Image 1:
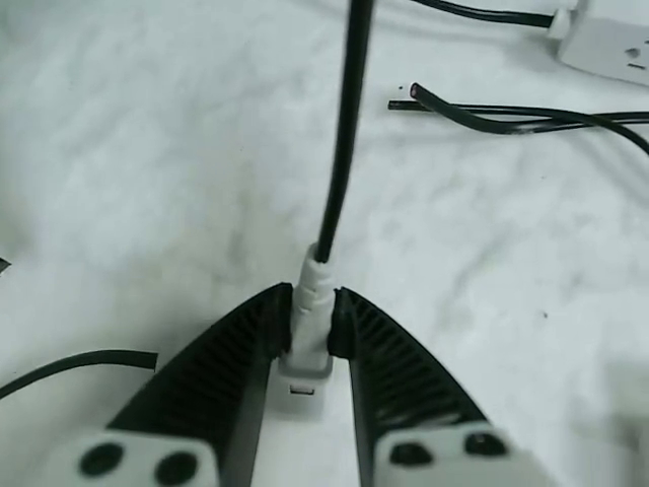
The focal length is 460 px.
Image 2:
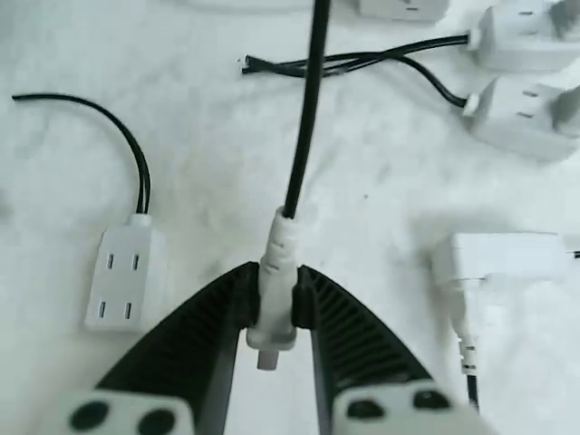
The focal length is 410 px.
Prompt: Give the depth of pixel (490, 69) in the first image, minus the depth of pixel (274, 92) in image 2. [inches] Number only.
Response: -1.3

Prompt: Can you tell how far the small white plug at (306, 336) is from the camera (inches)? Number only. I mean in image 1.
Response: 5.1

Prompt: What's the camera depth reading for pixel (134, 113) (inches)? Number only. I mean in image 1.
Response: 8.0

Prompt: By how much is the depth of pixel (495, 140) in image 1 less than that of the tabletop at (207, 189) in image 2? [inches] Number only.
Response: 1.5

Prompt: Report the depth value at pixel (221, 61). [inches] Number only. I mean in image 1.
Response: 8.5

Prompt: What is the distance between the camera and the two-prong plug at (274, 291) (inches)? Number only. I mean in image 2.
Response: 5.1

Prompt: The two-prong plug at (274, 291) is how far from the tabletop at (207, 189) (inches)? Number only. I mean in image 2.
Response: 4.2

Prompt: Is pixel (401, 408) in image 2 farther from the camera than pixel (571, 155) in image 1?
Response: no

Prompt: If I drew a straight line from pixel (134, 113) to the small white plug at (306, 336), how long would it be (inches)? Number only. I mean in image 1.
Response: 5.4

